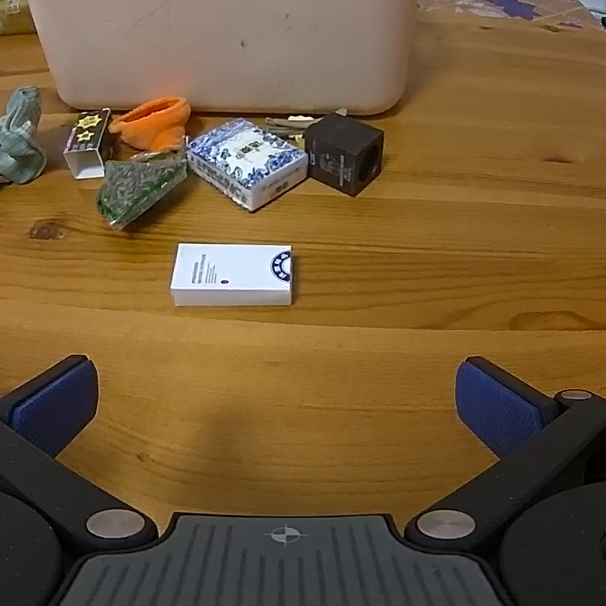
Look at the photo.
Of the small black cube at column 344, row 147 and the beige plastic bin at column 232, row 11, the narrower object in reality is the small black cube.
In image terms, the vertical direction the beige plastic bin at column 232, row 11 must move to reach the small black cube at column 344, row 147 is down.
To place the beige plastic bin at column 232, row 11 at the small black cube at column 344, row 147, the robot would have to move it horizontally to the right in the image.
